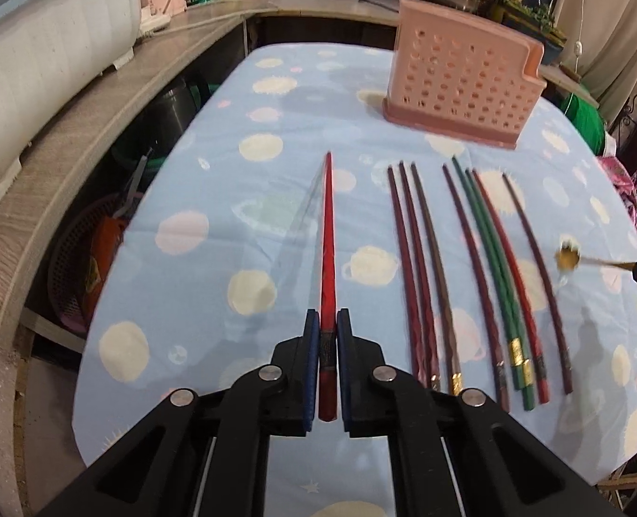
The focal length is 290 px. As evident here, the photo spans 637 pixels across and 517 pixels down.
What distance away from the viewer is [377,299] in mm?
199

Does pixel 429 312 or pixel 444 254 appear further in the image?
pixel 444 254

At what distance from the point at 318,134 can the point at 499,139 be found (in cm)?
23.2

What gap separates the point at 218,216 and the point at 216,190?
0.030 metres

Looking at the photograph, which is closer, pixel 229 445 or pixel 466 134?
pixel 229 445

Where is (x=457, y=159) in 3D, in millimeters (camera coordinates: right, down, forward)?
(152, -107, 277)

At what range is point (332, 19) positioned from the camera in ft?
1.774

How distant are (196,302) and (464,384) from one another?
196mm

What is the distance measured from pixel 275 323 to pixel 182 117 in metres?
0.542

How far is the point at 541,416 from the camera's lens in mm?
147

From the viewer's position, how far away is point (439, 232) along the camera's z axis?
229 millimetres

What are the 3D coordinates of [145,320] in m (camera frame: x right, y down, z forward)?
(-0.127, 0.047, 0.182)

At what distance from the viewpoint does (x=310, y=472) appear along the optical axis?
0.140 metres

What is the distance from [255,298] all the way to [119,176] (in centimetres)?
53.3

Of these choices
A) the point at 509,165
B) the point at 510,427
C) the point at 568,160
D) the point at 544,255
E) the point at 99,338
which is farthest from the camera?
the point at 568,160

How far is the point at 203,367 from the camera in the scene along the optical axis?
170 millimetres

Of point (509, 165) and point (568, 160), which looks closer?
point (509, 165)

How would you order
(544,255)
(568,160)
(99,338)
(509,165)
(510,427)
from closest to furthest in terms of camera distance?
(510,427)
(99,338)
(544,255)
(509,165)
(568,160)

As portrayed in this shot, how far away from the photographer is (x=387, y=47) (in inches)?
24.89

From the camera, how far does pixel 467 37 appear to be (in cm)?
19.0

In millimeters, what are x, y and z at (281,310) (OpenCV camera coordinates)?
(-25, 35, 193)

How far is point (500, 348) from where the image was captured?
17.5 cm

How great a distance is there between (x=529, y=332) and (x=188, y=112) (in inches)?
27.24
